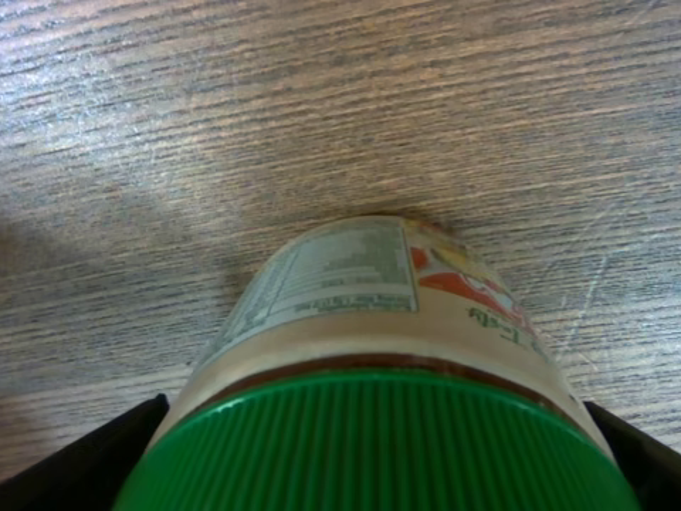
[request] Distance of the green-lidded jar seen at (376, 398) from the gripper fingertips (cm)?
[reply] 4.4
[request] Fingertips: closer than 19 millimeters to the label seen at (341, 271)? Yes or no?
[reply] no
